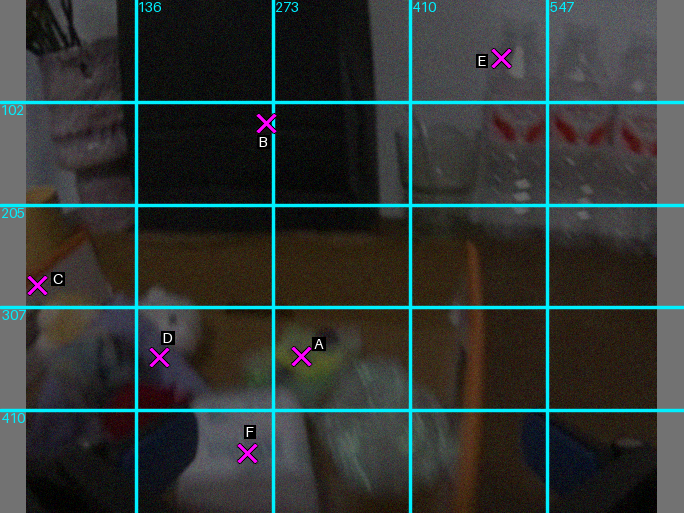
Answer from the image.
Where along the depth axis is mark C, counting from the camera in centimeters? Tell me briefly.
The camera is separated from mark C by 34.4 centimetres.
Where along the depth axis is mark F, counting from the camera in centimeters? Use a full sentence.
The distance from the camera to mark F comes out to 21.5 centimetres.
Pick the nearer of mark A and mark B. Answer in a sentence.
Between mark A and mark B, the one that comes first in depth is mark A.
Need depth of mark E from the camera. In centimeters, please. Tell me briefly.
Mark E is at a depth of 43.6 centimetres.
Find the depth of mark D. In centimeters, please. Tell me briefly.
The camera depth at mark D is 29.8 centimetres.
